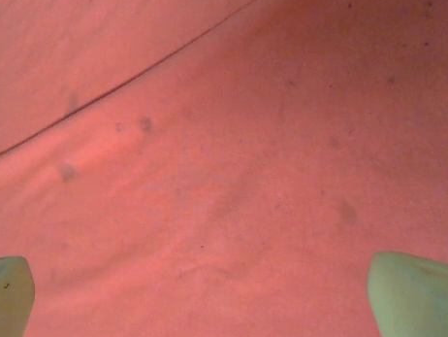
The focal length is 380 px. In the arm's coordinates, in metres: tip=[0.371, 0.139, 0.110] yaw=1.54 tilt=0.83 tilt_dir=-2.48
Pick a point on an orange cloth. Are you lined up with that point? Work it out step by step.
Orange cloth: pixel (194, 103)
Where the gripper would land if lowered vertically: (318, 233)
Error right in the picture ≈ -0.064 m
Error up in the picture ≈ 0.068 m
Picture right, in the arm's axes = (cos(yaw), sin(yaw)) = (cos(1.54), sin(1.54)) = (0.031, 1.000)
Picture up, in the arm's axes = (-sin(yaw), cos(yaw)) = (-1.000, 0.031)
Move = error right × picture right + error up × picture up = -0.064 × (0.031, 1.000) + 0.068 × (-1.000, 0.031) = (-0.070, -0.062) m
Goal = tip + move = (0.371, 0.139) + (-0.070, -0.062) = (0.301, 0.077) m
Length of the move = √((-0.070)² + (-0.062)²) = 0.094 m
Lined up (within 0.02 m)? 0.094 ≥ 0.02, so no
